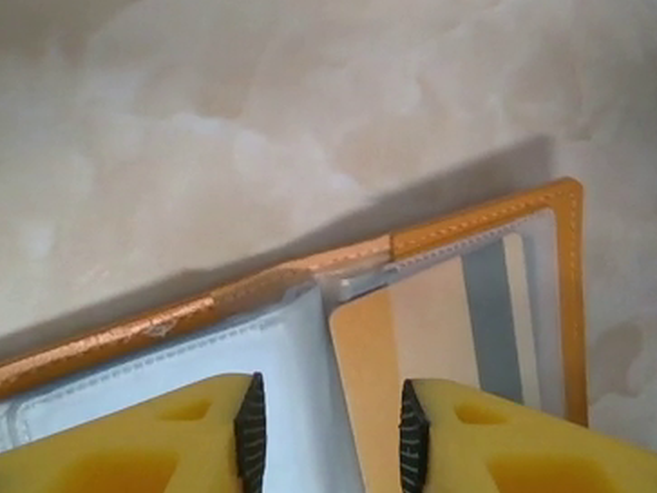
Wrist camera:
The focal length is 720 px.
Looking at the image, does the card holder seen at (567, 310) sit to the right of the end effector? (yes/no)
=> Yes.
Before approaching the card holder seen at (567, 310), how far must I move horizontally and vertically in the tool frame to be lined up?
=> Right: 6.4 cm, down: 5.2 cm.
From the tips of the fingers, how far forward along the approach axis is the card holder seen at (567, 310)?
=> 8.6 cm.
